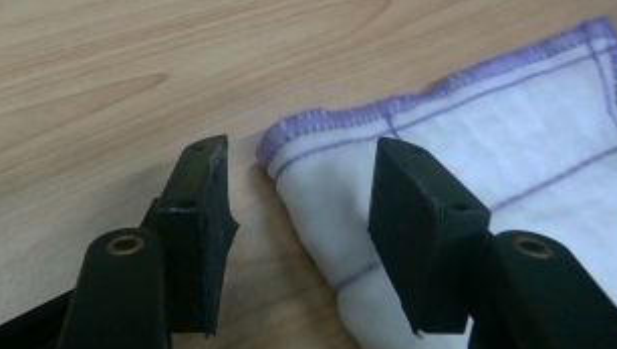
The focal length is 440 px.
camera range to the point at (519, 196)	14.0 cm.
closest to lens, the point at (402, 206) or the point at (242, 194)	The point at (402, 206).
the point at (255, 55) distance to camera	14.8 cm.
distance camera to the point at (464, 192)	7.8 cm.
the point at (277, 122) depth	13.8 cm.
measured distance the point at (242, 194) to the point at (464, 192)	6.4 cm.
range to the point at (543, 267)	6.8 cm.
